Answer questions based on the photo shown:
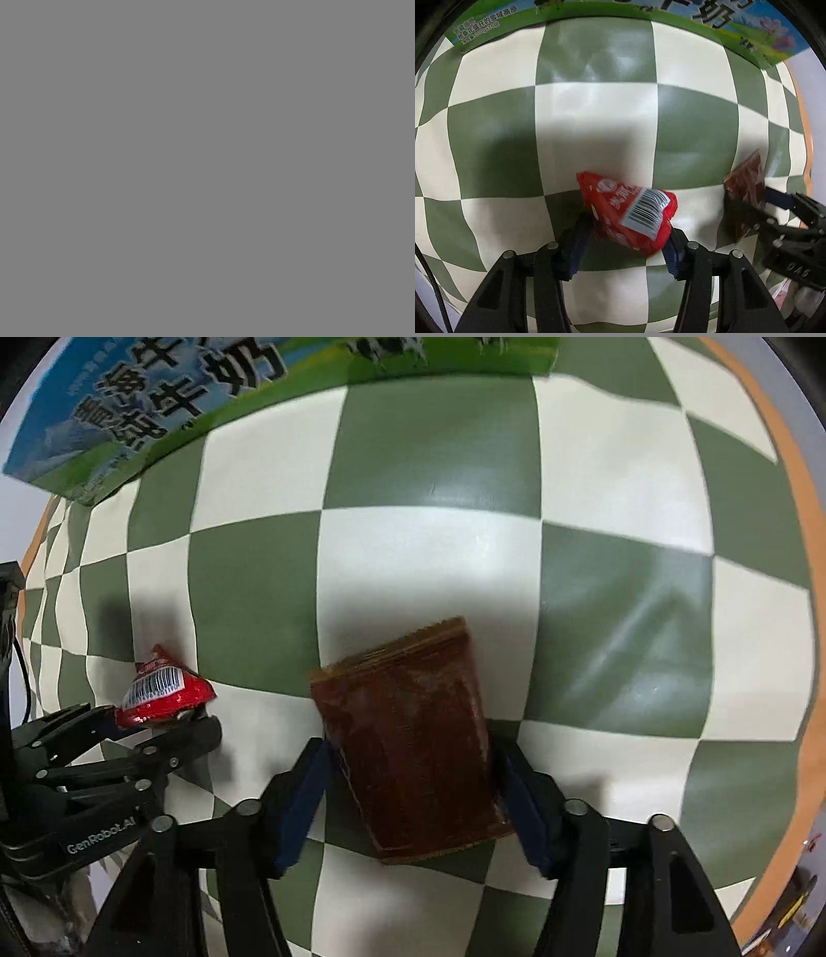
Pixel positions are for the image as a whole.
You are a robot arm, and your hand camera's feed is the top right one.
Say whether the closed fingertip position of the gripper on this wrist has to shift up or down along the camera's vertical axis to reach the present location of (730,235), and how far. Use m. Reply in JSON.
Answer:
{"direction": "down", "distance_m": 0.032}

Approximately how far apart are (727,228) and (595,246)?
13.3 cm

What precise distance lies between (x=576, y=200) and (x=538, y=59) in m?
0.106

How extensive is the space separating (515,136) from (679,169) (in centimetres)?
12.1

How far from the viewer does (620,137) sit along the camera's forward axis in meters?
0.100

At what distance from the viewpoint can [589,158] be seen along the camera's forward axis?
10.2 cm

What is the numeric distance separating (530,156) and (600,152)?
0.050 meters

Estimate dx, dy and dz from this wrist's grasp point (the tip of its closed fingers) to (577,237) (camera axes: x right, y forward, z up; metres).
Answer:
(-0.023, -0.055, 0.001)

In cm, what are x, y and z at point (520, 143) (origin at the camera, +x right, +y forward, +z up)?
(-6.8, 9.0, 2.0)

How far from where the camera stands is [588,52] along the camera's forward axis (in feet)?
0.259

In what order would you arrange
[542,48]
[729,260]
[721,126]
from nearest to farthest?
[729,260] → [542,48] → [721,126]

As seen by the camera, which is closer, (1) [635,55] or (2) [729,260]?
(2) [729,260]

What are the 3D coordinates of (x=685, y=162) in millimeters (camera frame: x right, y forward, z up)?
(49, 111, 8)

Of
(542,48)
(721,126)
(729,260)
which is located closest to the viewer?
(729,260)

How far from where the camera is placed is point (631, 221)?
0.078 metres

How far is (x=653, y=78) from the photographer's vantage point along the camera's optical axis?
0.298 ft

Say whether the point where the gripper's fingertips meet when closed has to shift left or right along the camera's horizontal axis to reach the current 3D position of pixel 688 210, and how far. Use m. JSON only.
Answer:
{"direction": "right", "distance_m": 0.059}

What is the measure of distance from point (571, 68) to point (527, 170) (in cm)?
7.6

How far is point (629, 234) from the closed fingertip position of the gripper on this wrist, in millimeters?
54

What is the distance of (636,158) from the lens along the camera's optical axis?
0.106 metres

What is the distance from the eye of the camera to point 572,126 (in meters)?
0.093

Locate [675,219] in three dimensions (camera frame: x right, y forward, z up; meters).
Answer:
(0.046, 0.121, -0.039)

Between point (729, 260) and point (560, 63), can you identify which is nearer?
point (729, 260)

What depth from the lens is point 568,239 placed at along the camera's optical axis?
0.239 feet

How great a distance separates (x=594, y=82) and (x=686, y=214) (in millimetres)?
123

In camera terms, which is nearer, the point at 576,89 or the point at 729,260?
the point at 729,260

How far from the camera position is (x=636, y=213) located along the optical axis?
0.264ft
